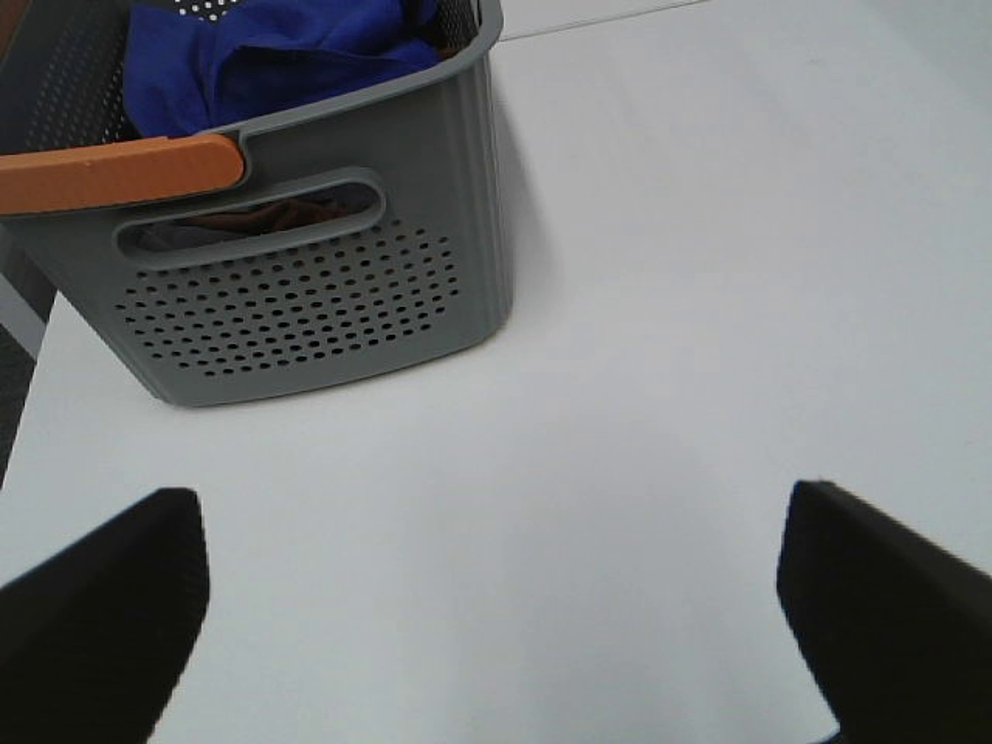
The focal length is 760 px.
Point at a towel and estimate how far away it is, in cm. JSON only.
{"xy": [276, 55], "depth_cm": 48.7}
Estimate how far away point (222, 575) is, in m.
0.393
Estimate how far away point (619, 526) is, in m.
0.386
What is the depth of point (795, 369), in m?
0.434
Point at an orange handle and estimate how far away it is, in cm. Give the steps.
Pixel: (160, 166)
Edges: (116, 143), (123, 202)
Size in pixels = sqrt((123 - 116)**2 + (202 - 143)**2) = 59 px
Real size ~ 2.4 cm
Distance from the camera = focal length * real size / size in pixels = 760 * 2.4 / 59 = 30.9 cm
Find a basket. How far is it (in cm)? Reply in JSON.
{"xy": [397, 282], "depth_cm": 39.9}
